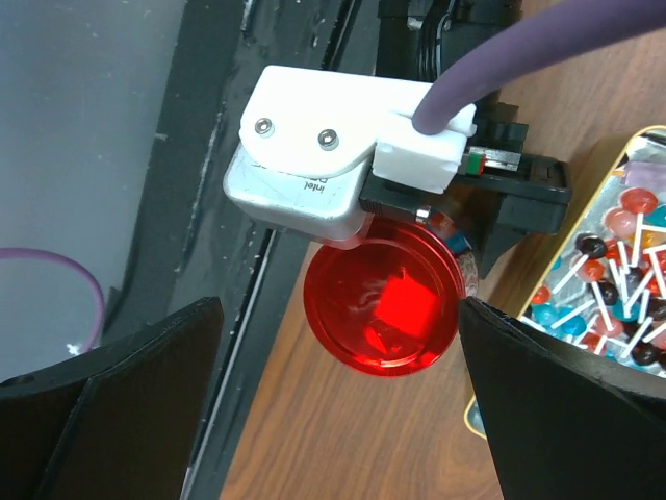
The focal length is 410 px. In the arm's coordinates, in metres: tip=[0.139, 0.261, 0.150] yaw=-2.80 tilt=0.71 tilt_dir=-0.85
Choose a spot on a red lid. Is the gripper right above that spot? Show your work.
Red lid: at (382, 297)
Going straight down, the gripper lands at: (347, 294)
Gap right in the image ≈ 0.014 m
Gap up in the image ≈ 0.000 m
Image right, in the arm's axes = (cos(yaw), sin(yaw)) = (cos(-2.80), sin(-2.80)) = (-0.942, -0.335)
Image up, in the arm's axes = (-sin(yaw), cos(yaw)) = (0.335, -0.942)
Move = gap right · image right + gap up · image up = 0.014 · (-0.942, -0.335) + 0.000 · (0.335, -0.942) = (-0.013, -0.005) m
Target = tip + move = (0.139, 0.261) + (-0.013, -0.005) = (0.126, 0.256) m
Length of the move = √((-0.013)² + (-0.005)²) = 0.014 m
Lined up (within 0.02 m)? 0.014 < 0.02, so yes
